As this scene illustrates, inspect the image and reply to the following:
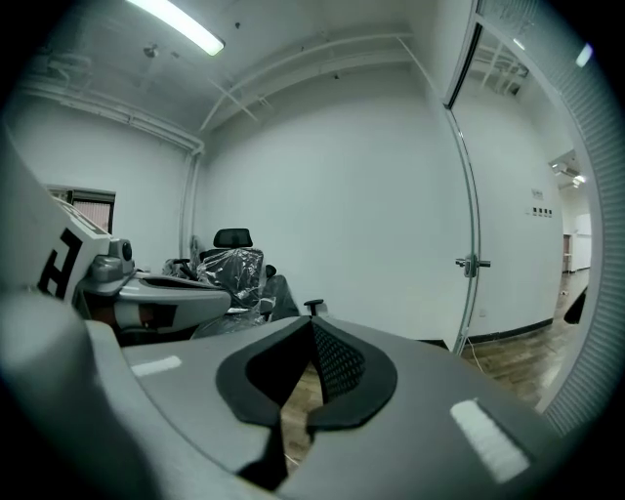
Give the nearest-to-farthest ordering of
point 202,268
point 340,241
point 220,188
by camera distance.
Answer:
1. point 202,268
2. point 340,241
3. point 220,188

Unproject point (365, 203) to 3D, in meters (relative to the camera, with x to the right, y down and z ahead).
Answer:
(0.479, -0.392, 1.266)

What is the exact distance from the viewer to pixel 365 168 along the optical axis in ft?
4.103

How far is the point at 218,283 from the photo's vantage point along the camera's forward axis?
99.9 cm

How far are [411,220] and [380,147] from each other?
75.1 cm

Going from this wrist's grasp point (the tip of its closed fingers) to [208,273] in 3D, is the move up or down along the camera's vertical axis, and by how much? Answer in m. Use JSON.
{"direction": "down", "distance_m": 0.158}

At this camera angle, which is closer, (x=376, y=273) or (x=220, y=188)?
(x=376, y=273)

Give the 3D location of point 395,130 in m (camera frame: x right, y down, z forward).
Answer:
(0.811, -1.152, 1.120)

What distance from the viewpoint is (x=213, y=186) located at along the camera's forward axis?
207.2cm

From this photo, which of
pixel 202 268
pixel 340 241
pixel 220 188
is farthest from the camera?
pixel 220 188

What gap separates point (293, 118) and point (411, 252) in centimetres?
204.3

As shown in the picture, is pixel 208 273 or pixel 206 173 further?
pixel 206 173

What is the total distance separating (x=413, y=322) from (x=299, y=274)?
121.0 centimetres

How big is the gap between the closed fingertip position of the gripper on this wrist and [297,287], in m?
1.485

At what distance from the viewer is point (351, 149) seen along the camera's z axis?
4.234ft

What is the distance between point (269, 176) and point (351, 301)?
1666 mm

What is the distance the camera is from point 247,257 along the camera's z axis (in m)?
1.119

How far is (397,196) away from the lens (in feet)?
3.803

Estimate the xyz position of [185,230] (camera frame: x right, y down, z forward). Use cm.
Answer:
(-210.2, -26.1, 197.4)

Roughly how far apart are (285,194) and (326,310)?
130.0 cm

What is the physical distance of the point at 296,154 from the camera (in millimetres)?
1510

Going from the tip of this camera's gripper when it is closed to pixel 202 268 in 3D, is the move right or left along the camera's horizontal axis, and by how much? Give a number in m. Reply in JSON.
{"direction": "left", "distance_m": 0.860}

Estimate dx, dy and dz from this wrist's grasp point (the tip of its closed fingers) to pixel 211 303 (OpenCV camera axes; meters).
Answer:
(-0.085, -0.002, 0.007)

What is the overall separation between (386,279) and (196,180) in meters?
3.131

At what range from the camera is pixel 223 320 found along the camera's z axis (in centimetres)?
93.6

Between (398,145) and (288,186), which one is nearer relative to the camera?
(398,145)

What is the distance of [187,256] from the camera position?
2.013m
